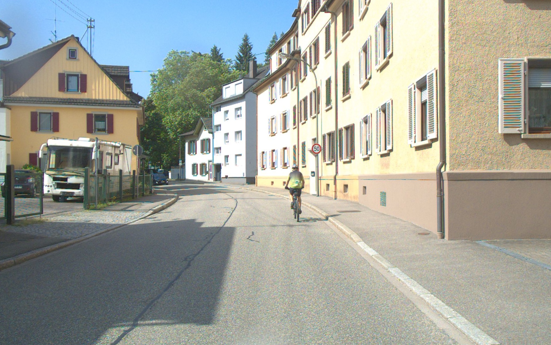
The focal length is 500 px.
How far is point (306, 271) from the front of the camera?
26.2ft

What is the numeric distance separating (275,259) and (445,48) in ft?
19.1

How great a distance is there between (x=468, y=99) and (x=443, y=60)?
0.98m

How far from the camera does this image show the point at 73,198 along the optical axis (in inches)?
1014

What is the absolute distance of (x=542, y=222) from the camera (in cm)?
1054

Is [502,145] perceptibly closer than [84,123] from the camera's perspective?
Yes

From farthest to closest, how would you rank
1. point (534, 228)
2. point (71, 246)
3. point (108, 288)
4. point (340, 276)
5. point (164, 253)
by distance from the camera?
1. point (71, 246)
2. point (534, 228)
3. point (164, 253)
4. point (340, 276)
5. point (108, 288)

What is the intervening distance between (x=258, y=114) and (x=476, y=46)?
39.9 meters

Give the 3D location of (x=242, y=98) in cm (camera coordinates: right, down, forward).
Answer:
(-414, -871, 6168)

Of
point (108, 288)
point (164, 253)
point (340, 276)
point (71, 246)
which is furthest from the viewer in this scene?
point (71, 246)

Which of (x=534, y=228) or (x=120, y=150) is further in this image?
(x=120, y=150)

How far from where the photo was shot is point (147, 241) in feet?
39.7

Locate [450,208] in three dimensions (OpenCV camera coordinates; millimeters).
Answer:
(3723, 724, 10537)

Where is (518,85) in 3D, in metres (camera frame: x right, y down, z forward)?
(5.18, -1.75, 10.57)

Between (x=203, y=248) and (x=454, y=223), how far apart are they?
17.5 feet

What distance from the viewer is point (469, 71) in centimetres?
1066

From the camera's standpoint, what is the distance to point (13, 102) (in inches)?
1316

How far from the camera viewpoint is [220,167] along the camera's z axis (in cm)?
6651

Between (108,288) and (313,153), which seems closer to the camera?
(108,288)

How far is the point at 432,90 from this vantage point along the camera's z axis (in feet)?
37.8

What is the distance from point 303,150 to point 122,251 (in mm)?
24371

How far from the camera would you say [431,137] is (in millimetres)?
11626

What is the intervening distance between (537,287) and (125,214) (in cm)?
1666
